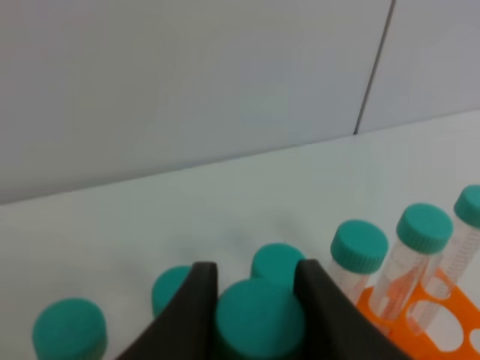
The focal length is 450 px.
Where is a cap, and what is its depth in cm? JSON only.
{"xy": [358, 247], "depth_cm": 15.4}
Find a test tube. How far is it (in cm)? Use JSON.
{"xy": [424, 228], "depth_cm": 16.9}
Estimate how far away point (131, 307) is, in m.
0.238
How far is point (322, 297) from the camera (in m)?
0.099
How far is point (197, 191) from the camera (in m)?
0.314
